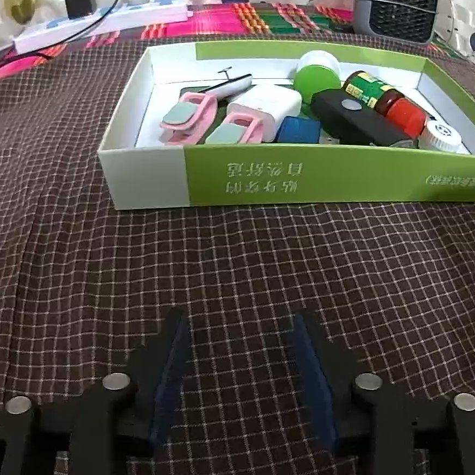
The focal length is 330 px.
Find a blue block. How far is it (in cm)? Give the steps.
Position in the image: (297, 130)
Edges: (278, 129), (321, 129)
Span in the image = 321 − 278 = 43 px
Real span ≈ 2.4 cm
Distance from the camera = focal length × real span ÷ span in the image = 330 × 2.4 ÷ 43 = 18.4 cm
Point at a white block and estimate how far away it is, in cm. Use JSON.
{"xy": [267, 105], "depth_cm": 18.3}
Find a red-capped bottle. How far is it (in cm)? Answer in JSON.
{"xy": [400, 110], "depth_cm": 17.8}
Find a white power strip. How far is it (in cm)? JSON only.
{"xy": [122, 20], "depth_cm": 36.1}
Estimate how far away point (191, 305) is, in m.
0.13
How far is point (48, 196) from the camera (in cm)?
16.1
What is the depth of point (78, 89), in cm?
24.7
